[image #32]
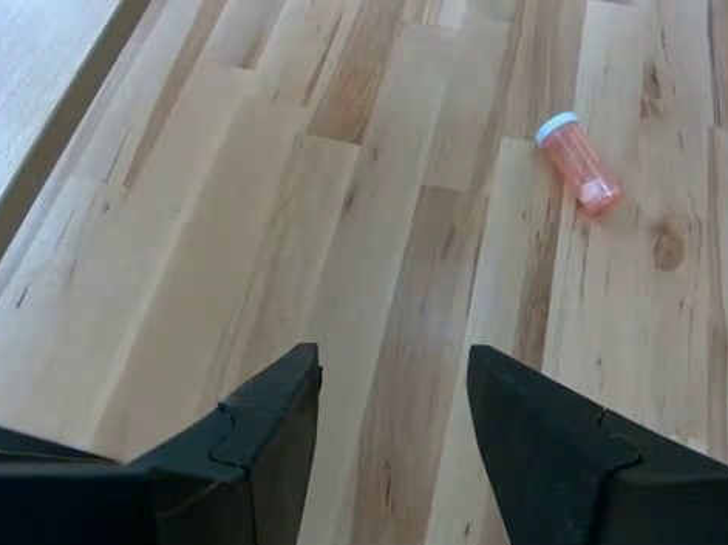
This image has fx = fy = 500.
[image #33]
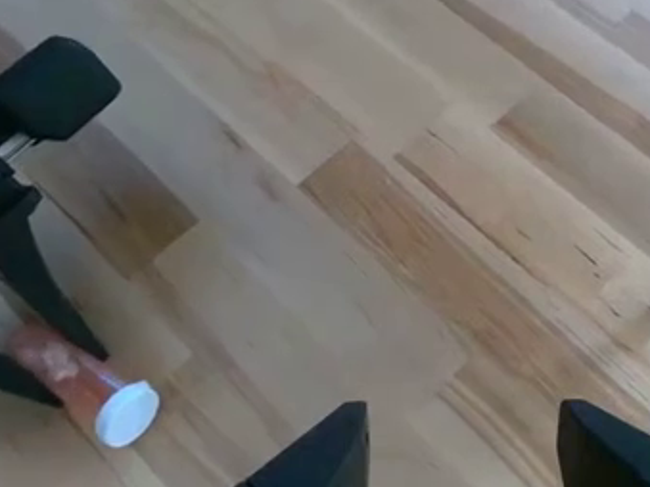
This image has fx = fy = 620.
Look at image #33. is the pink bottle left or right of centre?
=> left
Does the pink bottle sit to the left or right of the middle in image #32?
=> right
